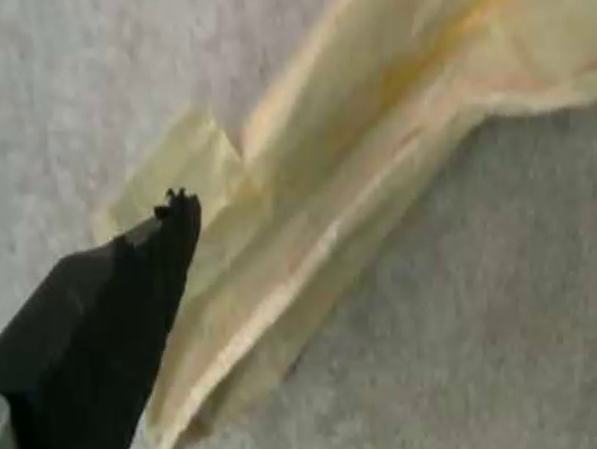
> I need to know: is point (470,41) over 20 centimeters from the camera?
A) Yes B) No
B
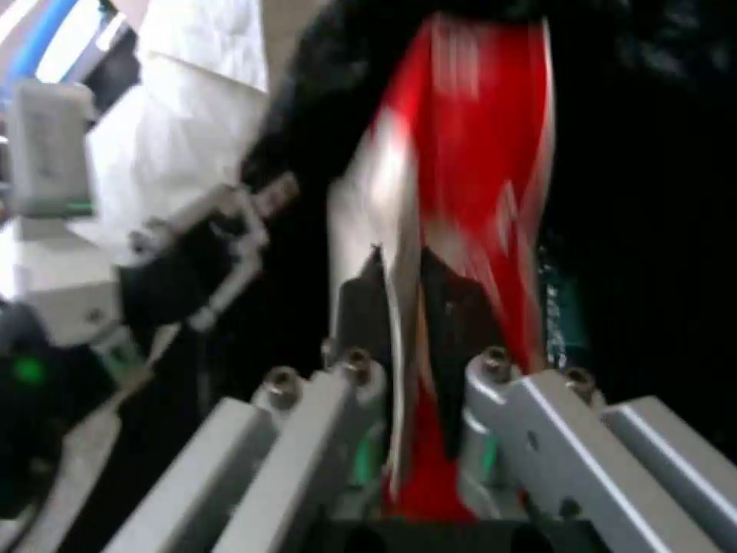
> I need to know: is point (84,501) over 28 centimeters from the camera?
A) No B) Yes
B
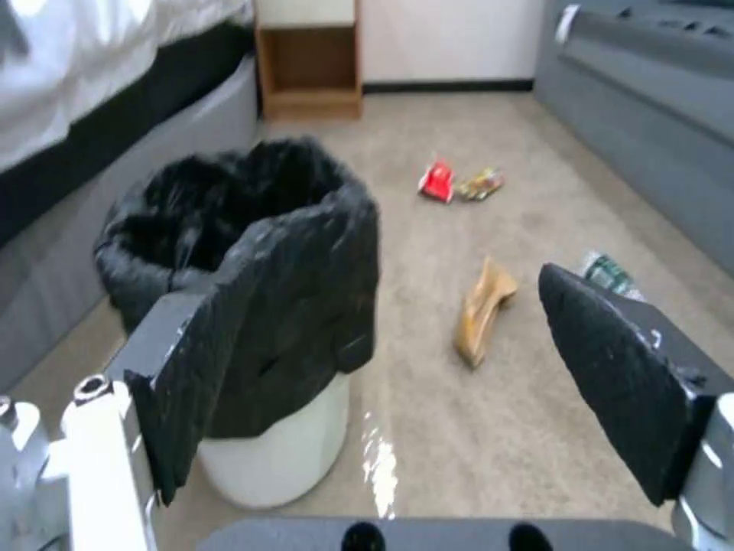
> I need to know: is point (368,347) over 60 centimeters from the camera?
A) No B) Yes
A
